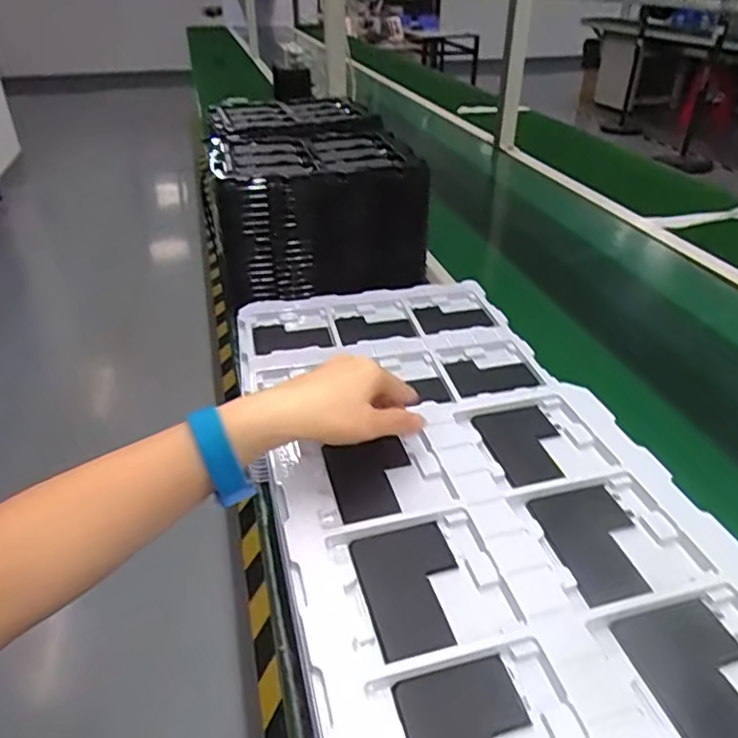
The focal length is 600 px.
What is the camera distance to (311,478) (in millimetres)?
445

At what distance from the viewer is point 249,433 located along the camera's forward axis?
376mm

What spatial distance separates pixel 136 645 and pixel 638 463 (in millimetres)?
948

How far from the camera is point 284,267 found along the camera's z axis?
826 mm

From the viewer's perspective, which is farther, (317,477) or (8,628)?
(317,477)

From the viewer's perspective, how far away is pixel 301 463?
45.3 cm

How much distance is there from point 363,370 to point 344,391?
0.03 metres

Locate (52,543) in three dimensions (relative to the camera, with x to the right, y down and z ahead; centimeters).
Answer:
(-17.4, 9.6, 33.0)

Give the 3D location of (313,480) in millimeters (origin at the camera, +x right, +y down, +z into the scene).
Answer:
(-41, 83, 444)

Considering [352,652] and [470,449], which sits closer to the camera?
[352,652]

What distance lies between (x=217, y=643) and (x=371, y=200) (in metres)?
0.82

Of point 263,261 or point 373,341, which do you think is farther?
point 263,261

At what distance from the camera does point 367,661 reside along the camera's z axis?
1.073 ft

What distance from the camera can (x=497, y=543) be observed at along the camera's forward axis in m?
0.39

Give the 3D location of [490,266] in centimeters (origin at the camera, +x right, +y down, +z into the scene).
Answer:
(35.6, -29.9, 176.2)

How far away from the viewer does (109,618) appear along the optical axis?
104.2cm

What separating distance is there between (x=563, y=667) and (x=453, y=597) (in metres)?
0.07

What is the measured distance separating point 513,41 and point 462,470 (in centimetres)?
134.9

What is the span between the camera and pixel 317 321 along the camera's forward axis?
0.76 m

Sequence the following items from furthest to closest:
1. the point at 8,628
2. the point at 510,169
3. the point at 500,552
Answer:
the point at 510,169, the point at 500,552, the point at 8,628

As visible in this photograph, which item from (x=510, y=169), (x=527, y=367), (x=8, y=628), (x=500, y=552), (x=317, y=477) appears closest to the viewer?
(x=8, y=628)

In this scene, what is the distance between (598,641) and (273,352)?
0.46 metres

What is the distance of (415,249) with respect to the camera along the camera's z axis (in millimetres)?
909
